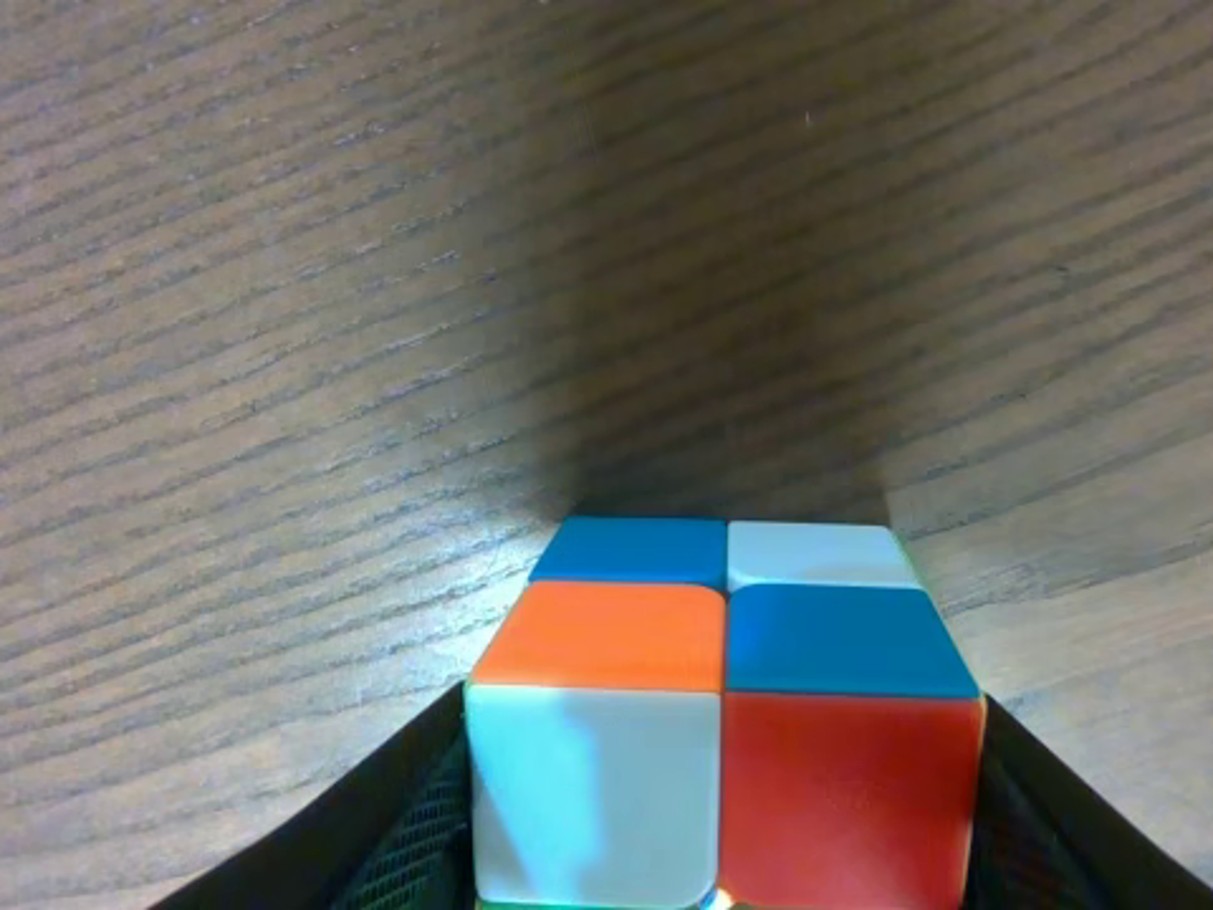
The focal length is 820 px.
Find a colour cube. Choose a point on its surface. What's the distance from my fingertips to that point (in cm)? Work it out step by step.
Where the fingertips would meet: at (716, 752), depth ≈ 9.5 cm
Colour cube: at (729, 698), depth ≈ 7.4 cm
Forward = object depth - fingertip depth = 7.4 - 9.5 = -2.1 cm
Right of the fingertips ≈ 0.1 cm
Down from the fingertips ≈ -1.3 cm
Total distance = √(forward² + right² + down²) = √((-2.1)² + 0.1² + (-1.3)²) = 2.5 cm
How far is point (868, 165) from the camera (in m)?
0.112
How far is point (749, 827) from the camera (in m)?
0.076
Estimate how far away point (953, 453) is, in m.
0.121
